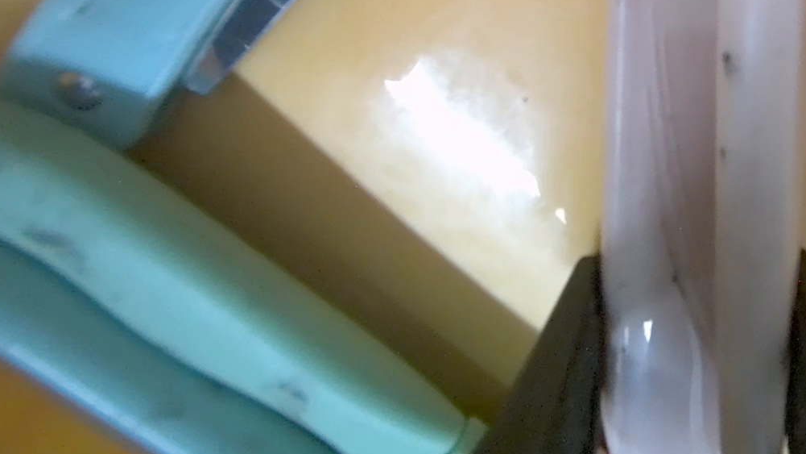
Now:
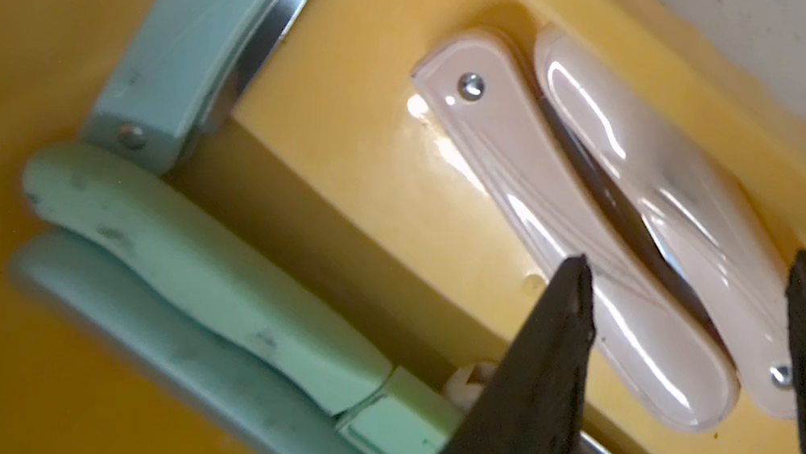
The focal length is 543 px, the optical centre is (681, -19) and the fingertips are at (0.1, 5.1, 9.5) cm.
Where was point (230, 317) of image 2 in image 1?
[239, 360]
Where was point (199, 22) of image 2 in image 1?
out of view
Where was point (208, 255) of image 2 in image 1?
[207, 272]
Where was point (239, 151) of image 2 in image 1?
[243, 119]
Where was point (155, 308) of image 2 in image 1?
[120, 345]
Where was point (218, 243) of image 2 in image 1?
[220, 255]
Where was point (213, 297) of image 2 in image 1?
[213, 332]
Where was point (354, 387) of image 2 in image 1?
[414, 451]
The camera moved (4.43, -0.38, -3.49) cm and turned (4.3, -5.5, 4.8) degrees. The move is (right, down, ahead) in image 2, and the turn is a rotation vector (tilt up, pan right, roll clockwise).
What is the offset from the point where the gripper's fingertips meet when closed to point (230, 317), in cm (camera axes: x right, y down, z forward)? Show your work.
Same point in image 1: (239, 360)
Lens distortion: small
Without the rotation = (239, 360) rotated by (-4.3, 5.5, -4.8) degrees = (331, 429)
Shift in y = 429 - 317 = 112 px
Pixels from centre = 429 - (-19) = 448 px
Depth = (focal length * move down - pixels from centre * move ahead) / shift = (543 * (-0.38) - 448 * (-3.49)) / 112 = (-206.34 - (-1563.52)) / 112 = 1357.18 / 112 = 12.1 cm
Right of the camera: about -10.1 cm
Down from the camera: about 7.0 cm
Offset = (right, down, depth) - fingertips = (-10.1, 7.0, 12.1) - (0.1, 5.1, 9.5) = (-10.2, 1.9, 2.6) cm
Would the fingertips close on that exact spot? no
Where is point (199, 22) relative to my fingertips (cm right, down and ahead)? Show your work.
Same point in image 1: out of view, so can't triangulate
Estimated depth: about 11.8 cm
Right of the camera = (x - centre x) * depth / focal length = (199 - 681) * 11.8 / 543 = -10.5 cm
Down from the camera = (y - centre y) * depth / focal length = (22 - (-19)) * 11.8 / 543 = 0.9 cm
Offset = (right, down, depth) - fingertips = (-10.5, 0.9, 11.8) - (0.1, 5.1, 9.5) = (-10.6, -4.2, 2.3) cm
Would the fingertips close on that exact spot? no
